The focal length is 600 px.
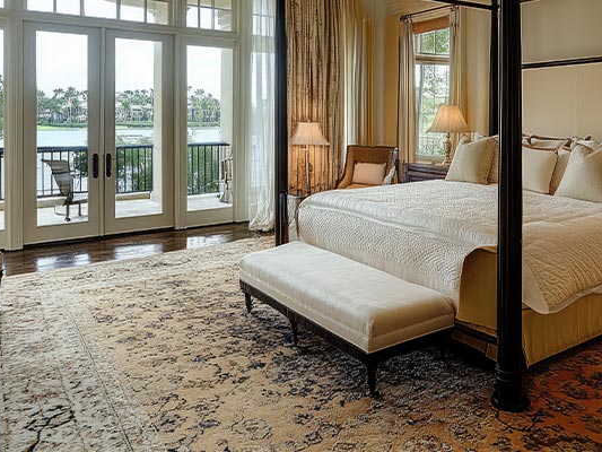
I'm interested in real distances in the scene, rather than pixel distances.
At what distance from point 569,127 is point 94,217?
493 cm

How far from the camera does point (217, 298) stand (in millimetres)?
4485

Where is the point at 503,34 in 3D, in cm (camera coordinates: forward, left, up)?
(260, -89, 85)

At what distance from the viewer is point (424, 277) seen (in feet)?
11.0

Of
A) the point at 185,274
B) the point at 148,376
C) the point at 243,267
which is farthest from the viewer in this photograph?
the point at 185,274

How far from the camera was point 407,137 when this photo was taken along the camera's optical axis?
7.11 m

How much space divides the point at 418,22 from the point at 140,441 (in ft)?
19.0

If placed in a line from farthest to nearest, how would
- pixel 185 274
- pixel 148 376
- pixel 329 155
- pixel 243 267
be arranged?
pixel 329 155
pixel 185 274
pixel 243 267
pixel 148 376

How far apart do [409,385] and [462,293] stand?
0.55 m

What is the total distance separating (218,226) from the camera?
294 inches

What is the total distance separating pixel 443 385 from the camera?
9.71 feet

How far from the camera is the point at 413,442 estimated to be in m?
2.42

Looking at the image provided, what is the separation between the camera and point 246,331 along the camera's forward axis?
3.77 meters

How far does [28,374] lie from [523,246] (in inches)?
104

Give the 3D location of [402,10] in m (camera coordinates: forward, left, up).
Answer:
(7.21, -1.24, 2.62)

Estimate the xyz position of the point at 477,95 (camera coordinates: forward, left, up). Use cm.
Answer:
(626, -187, 139)

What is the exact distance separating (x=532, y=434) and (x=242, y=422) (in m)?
1.24

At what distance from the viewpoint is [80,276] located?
5108 mm

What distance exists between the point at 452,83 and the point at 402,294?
13.1 feet

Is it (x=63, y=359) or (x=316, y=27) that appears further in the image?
(x=316, y=27)

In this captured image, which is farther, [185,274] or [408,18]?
[408,18]

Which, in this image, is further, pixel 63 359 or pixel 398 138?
pixel 398 138

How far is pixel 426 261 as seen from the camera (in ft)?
11.0
